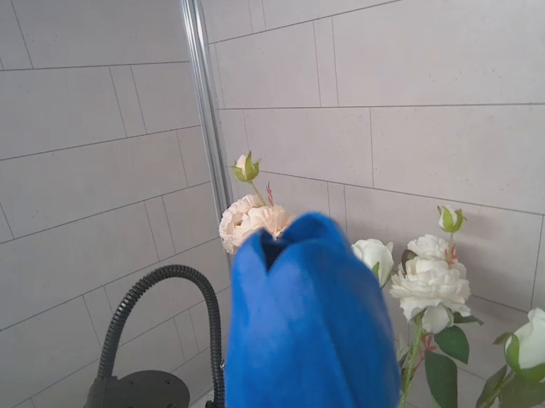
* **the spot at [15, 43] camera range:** 61 centimeters
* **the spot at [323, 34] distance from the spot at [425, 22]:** 16 centimeters
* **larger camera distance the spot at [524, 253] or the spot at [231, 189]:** the spot at [231, 189]
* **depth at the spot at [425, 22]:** 41 centimeters
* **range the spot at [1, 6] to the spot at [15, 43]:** 5 centimeters
